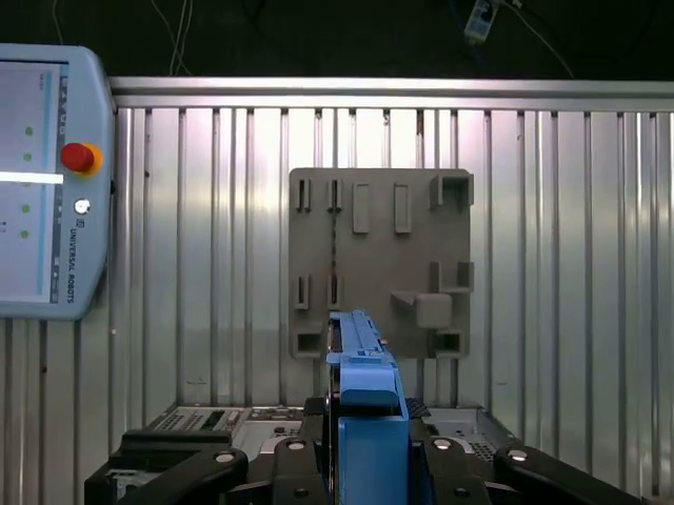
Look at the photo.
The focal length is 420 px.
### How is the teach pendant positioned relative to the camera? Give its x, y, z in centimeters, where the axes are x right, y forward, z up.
-31.8, 45.0, 8.5

